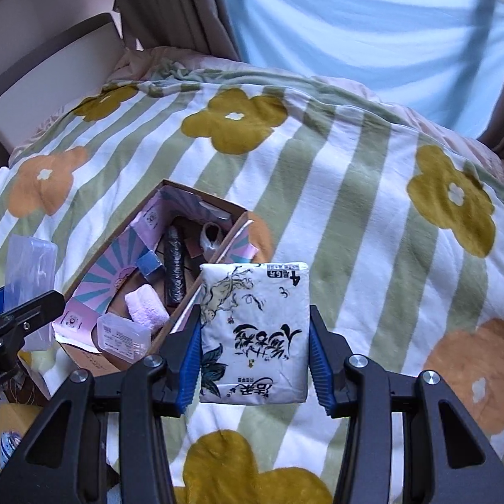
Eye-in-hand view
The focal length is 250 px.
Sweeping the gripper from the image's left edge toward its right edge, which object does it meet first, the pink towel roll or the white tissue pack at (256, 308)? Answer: the pink towel roll
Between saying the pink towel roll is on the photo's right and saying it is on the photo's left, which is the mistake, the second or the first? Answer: the first
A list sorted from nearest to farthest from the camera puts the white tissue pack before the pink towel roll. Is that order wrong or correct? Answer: correct
